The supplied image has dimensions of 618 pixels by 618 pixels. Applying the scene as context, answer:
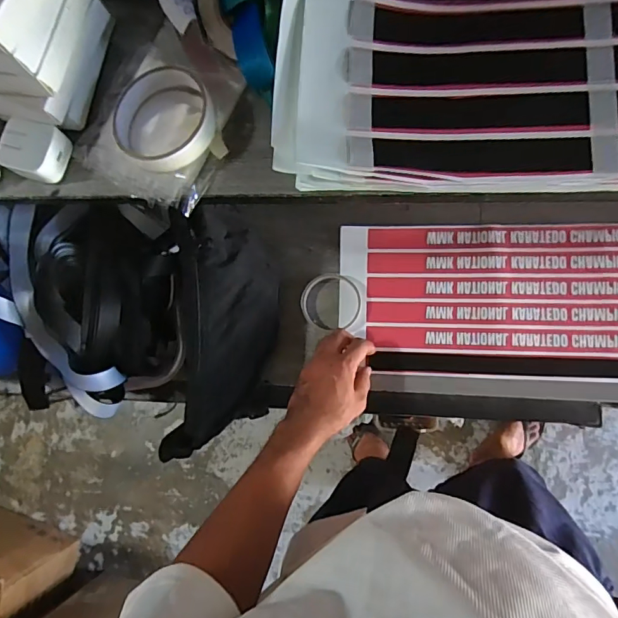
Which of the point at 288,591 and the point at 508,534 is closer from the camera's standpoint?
the point at 288,591

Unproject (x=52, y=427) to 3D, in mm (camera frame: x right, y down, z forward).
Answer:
(-917, 425, 1535)

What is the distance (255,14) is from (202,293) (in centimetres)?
29.8

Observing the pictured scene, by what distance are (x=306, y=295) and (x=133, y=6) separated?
14.93 inches

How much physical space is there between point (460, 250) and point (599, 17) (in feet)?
1.036

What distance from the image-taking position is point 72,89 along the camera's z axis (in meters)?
0.358

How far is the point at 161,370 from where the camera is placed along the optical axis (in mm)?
614

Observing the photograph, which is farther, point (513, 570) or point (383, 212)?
point (383, 212)

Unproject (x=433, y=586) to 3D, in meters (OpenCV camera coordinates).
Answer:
(0.084, 0.188, 0.296)

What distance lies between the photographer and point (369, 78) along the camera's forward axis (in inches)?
13.08

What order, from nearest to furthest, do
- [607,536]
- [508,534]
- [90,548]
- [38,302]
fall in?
1. [508,534]
2. [38,302]
3. [607,536]
4. [90,548]

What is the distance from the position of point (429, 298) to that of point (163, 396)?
42.0 centimetres

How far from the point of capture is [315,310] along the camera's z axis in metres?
0.636

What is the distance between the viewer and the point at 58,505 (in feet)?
4.905

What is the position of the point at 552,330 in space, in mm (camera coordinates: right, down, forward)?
(326, 29, 592)

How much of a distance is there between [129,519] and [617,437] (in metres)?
1.553

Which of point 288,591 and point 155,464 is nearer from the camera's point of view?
point 288,591

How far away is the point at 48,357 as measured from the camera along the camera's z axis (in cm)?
56.0

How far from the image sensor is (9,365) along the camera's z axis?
0.624m

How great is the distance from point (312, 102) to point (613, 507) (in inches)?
58.34

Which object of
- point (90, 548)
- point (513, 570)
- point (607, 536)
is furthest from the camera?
point (90, 548)

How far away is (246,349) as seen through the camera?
57.2 centimetres

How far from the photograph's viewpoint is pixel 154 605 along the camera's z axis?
0.960 ft
